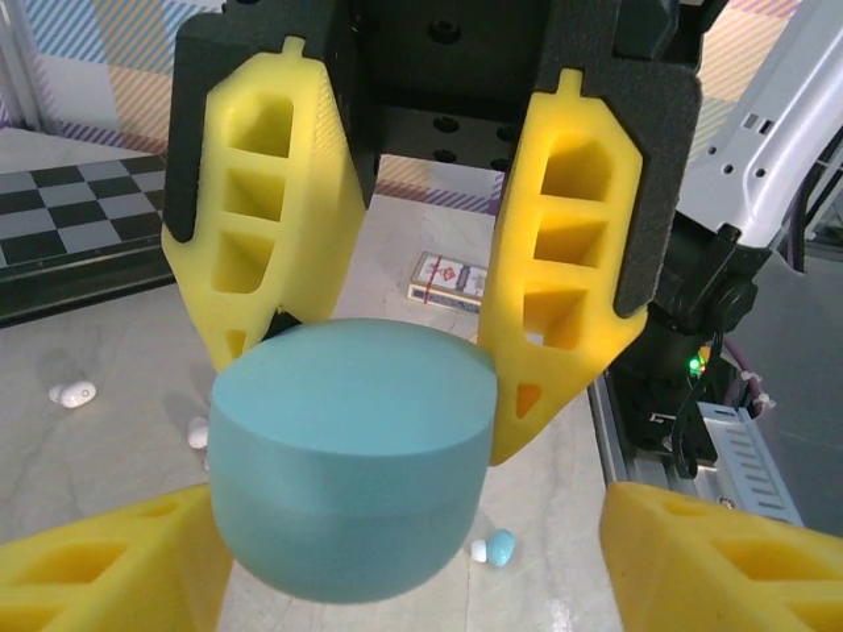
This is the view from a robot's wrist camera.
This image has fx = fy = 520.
To fit around the case seen at (349, 448), the fingers should spread 3.5 cm.
The light blue earbud seen at (494, 548) lies at roughly 29.9 cm from the camera.
